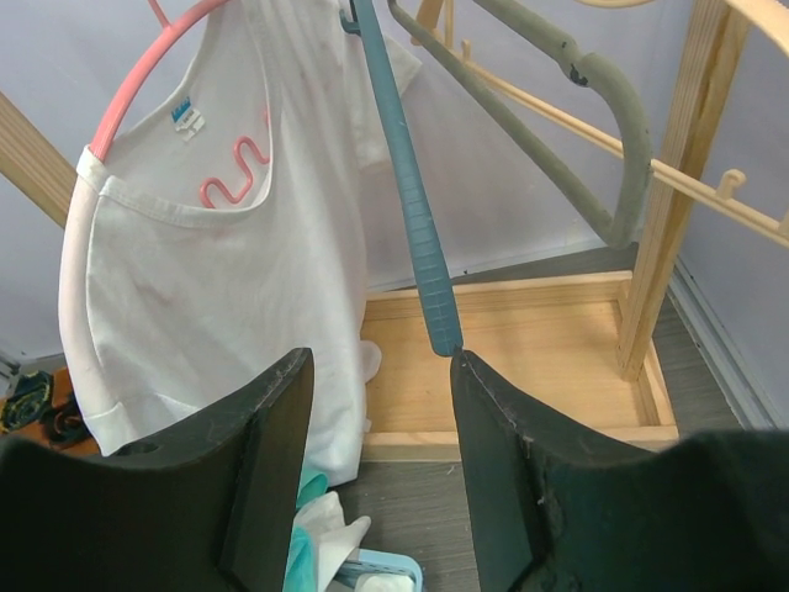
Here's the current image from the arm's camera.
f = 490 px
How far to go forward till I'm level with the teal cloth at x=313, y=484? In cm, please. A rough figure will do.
11 centimetres.
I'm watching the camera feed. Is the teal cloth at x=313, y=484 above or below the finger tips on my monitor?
Below.
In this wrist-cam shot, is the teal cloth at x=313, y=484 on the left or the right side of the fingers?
Left.
